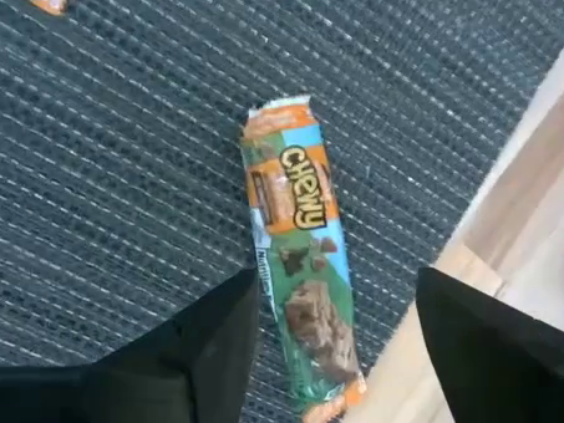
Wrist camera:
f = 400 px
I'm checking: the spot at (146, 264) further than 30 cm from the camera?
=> Nope
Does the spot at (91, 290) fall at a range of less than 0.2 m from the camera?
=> Yep
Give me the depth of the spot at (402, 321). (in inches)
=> Roughly 8 in from the viewpoint.
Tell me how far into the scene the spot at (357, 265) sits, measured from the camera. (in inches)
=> Somewhere near 7 in.
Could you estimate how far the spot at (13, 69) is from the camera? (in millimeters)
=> 157 mm.
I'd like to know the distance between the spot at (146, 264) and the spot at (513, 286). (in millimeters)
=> It comes to 178 mm.
